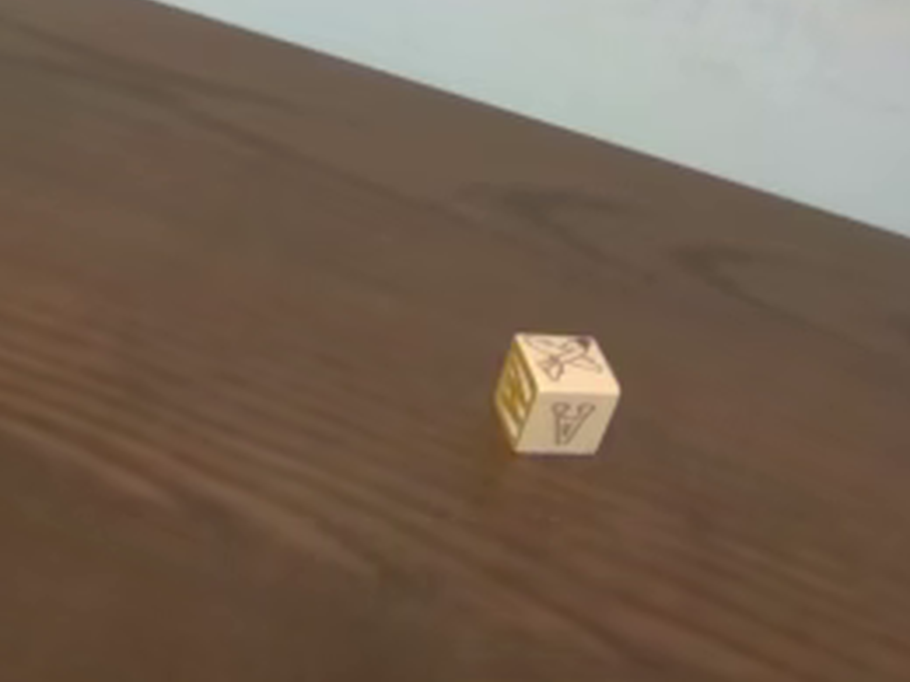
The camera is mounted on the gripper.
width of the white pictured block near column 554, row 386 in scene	4cm
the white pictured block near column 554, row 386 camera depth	38cm
